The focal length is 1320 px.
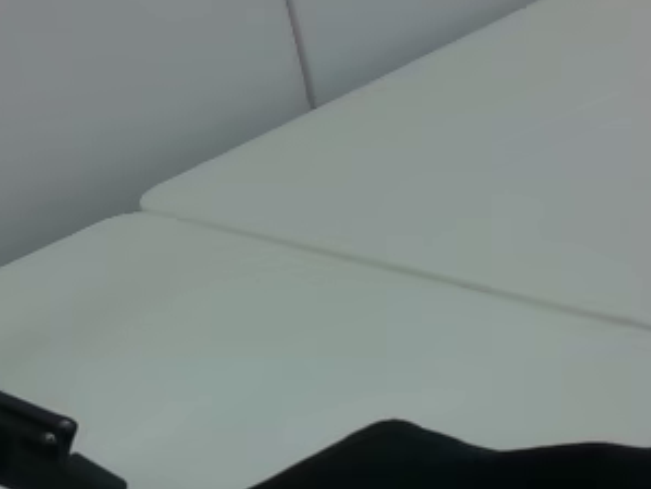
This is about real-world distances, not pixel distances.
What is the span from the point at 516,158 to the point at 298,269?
0.15 m

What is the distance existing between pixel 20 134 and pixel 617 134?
0.36m

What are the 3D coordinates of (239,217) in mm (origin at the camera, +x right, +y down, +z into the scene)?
(-51, -16, 776)

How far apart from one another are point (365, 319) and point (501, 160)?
190mm

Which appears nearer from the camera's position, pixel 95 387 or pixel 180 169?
pixel 95 387

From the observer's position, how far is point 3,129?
2.693 feet

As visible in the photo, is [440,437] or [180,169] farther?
[180,169]

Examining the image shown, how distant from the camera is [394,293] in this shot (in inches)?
24.44

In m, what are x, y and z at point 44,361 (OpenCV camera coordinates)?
(-0.139, 0.058, 0.646)

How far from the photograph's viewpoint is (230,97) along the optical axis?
92.3 centimetres

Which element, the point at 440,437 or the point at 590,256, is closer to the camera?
the point at 440,437

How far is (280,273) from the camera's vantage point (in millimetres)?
676

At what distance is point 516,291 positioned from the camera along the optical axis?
587 millimetres

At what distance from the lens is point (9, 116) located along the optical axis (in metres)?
0.82

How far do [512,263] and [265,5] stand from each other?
1.223 ft

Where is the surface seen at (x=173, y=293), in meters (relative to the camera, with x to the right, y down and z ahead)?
(-0.080, 0.026, 0.691)

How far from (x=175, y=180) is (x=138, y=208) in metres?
0.03

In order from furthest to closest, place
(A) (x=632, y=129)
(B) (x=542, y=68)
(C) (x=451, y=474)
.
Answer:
(B) (x=542, y=68) → (A) (x=632, y=129) → (C) (x=451, y=474)

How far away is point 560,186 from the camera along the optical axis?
0.69 m

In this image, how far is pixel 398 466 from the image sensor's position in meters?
0.45

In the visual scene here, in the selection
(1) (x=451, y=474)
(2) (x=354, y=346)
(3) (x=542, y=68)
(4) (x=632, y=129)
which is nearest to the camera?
(1) (x=451, y=474)

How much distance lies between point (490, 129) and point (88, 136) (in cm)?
25.8

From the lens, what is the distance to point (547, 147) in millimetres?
757
